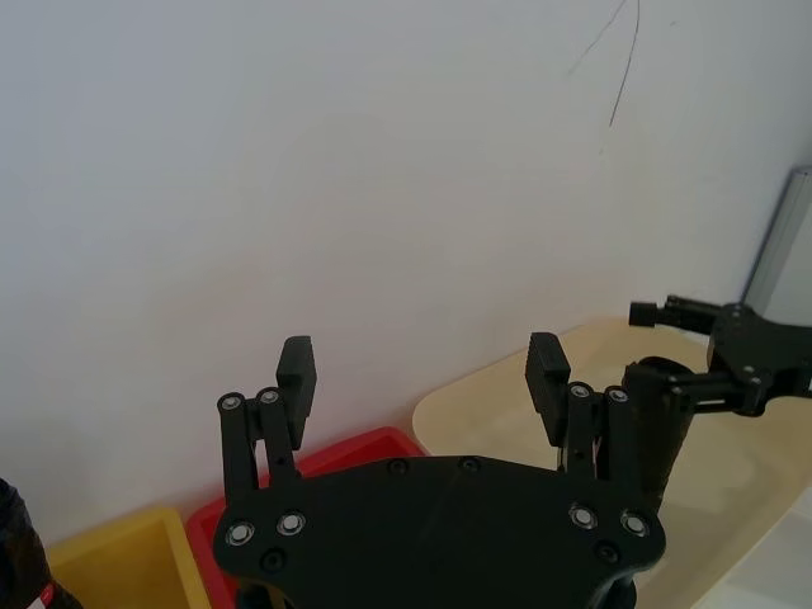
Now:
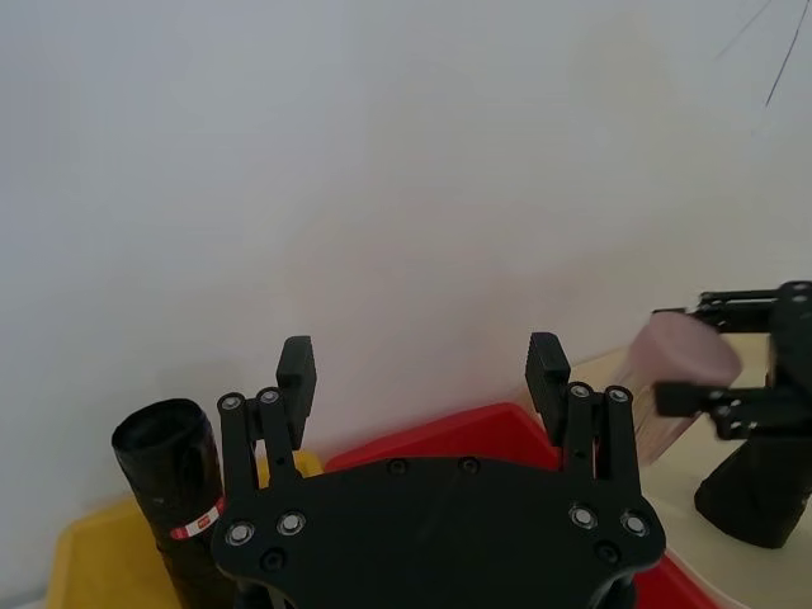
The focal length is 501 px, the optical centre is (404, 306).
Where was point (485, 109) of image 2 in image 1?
[341, 126]
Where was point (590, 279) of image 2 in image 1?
[463, 295]
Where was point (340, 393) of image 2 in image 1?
[199, 435]
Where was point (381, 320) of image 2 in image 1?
[240, 352]
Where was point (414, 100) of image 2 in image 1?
[261, 115]
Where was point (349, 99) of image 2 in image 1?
[184, 112]
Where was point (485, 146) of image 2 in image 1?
[344, 164]
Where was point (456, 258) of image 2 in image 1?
[321, 281]
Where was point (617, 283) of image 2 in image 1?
[489, 297]
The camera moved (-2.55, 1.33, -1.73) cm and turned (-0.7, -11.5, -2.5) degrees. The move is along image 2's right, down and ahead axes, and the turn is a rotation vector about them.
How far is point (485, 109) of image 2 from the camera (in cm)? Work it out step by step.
Same point in image 1: (341, 126)
Lens distortion: small
Without the rotation = (341, 126) rotated by (0.7, 11.5, 2.5) degrees = (450, 119)
Parallax in x = 450 − 485 = -35 px
Pixels from centre = 450 − 404 = 46 px
Depth = (focal length × move right − pixels from centre × move ahead) / parallax = (501 × (-2.55) − 46 × (-1.73)) / (-35) = (-1277.55 − (-79.58)) / (-35) = -1197.97 / (-35) = 34.2 cm
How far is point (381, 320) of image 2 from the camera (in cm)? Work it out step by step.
Same point in image 1: (240, 352)
Lens distortion: small
Without the rotation = (240, 352) rotated by (0.7, 11.5, 2.5) degrees = (344, 339)
Parallax in x = 344 − 381 = -37 px
Pixels from centre = 344 − 404 = -60 px
Depth = (focal length × move right − pixels from centre × move ahead) / parallax = (501 × (-2.55) − (-60) × (-1.73)) / (-37) = (-1277.55 − 103.8) / (-37) = -1381.35 / (-37) = 37.3 cm
